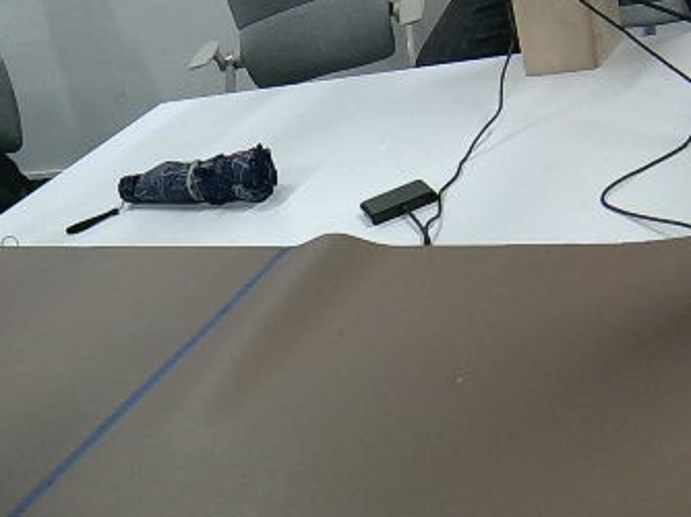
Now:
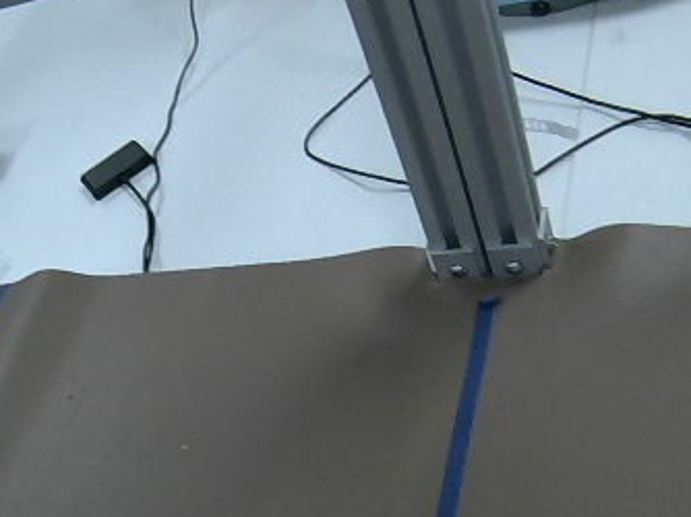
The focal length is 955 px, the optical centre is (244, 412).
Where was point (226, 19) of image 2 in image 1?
[531, 99]
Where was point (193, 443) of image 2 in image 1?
[473, 375]
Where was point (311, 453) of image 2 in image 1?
[609, 393]
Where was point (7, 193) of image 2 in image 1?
[284, 213]
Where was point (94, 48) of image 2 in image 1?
[391, 113]
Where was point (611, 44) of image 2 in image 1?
out of view
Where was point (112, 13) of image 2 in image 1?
[414, 89]
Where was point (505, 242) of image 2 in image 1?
out of view
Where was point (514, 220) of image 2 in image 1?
out of view
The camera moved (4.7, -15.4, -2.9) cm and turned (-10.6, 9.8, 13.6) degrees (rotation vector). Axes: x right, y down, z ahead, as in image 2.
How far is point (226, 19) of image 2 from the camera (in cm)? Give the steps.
Match in image 1: (531, 99)
Lens distortion: small
Without the rotation = (531, 99) rotated by (10.6, -9.8, -13.6) degrees = (272, -142)
Shift in y = -142 - 19 = -161 px
Pixels from centre = -142 - 412 = -554 px
Depth = (focal length * move down - pixels from centre * move ahead) / shift = (955 * (-15.4) - (-554) * (-2.9)) / (-161) = (-14707 - 1606.6) / (-161) = -16313.6 / (-161) = 101.3 cm
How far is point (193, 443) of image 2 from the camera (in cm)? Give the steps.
Match in image 1: (473, 375)
Lens distortion: small
Without the rotation = (473, 375) rotated by (10.6, -9.8, -13.6) degrees = (275, 165)
Shift in y = 165 - 443 = -278 px
Pixels from centre = 165 - 412 = -247 px
Depth = (focal length * move down - pixels from centre * move ahead) / shift = (955 * (-15.4) - (-247) * (-2.9)) / (-278) = (-14707 - 716.3) / (-278) = -15423.3 / (-278) = 55.5 cm
